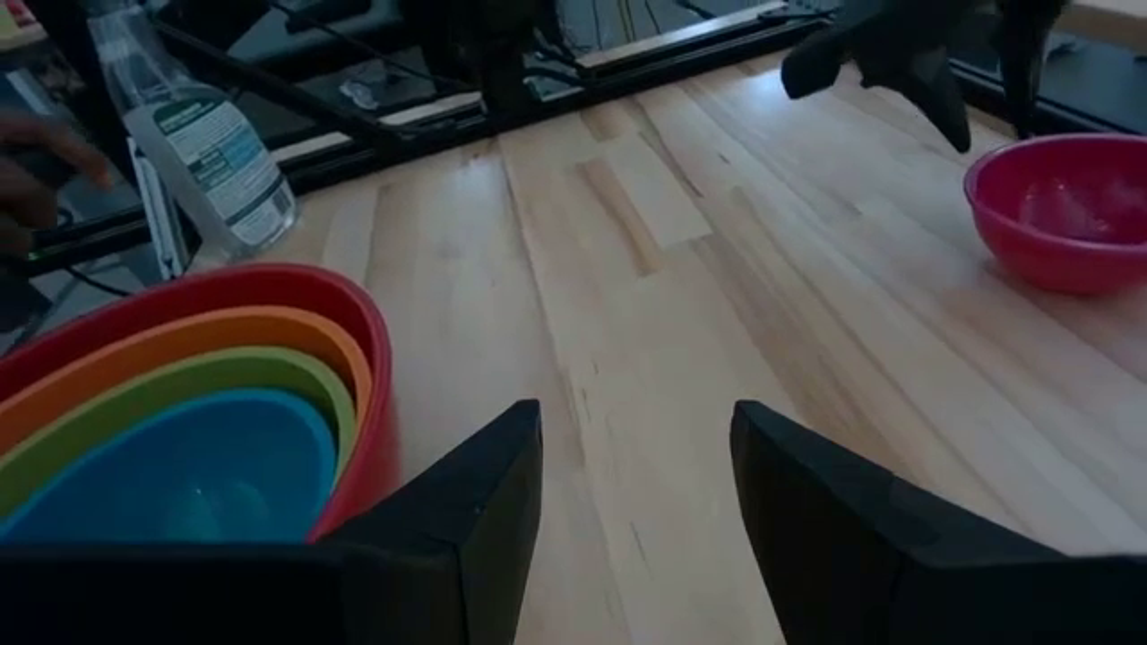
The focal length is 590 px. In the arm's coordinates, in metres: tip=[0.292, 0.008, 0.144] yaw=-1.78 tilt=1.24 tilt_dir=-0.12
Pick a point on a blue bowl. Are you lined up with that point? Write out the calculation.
Blue bowl: at (217, 473)
Spot straight below the gripper: below the picture
Error right in the picture ≈ -0.212 m
Error up in the picture ≈ 0.093 m
Picture right, in the arm's axes = (cos(yaw), sin(yaw)) = (cos(-1.78), sin(-1.78)) = (-0.208, -0.978)
Picture up, in the arm's axes = (-sin(yaw), cos(yaw)) = (0.978, -0.208)
Move = error right * picture right + error up * picture up = -0.212 * (-0.208, -0.978) + 0.093 * (0.978, -0.208) = (0.135, 0.188) m
Goal = tip + move = (0.292, 0.008) + (0.135, 0.188) = (0.427, 0.196) m
Distance to move = sqrt(0.135^2 + 0.188^2) = 0.231 m
Lined up (within 0.02 m)? 0.231 >= 0.02, so no
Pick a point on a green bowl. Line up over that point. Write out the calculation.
Green bowl: at (273, 368)
Spot straight below the gripper: below the picture
Error right in the picture ≈ -0.177 m
Error up in the picture ≈ 0.125 m
Picture right, in the arm's axes = (cos(yaw), sin(yaw)) = (cos(-1.78), sin(-1.78)) = (-0.208, -0.978)
Picture up, in the arm's axes = (-sin(yaw), cos(yaw)) = (0.978, -0.208)
Move = error right * picture right + error up * picture up = -0.177 * (-0.208, -0.978) + 0.125 * (0.978, -0.208) = (0.159, 0.147) m
Goal = tip + move = (0.292, 0.008) + (0.159, 0.147) = (0.451, 0.155) m
Distance to move = sqrt(0.159^2 + 0.147^2) = 0.217 m
Lined up already (within 0.02 m)? 0.217 >= 0.02, so no
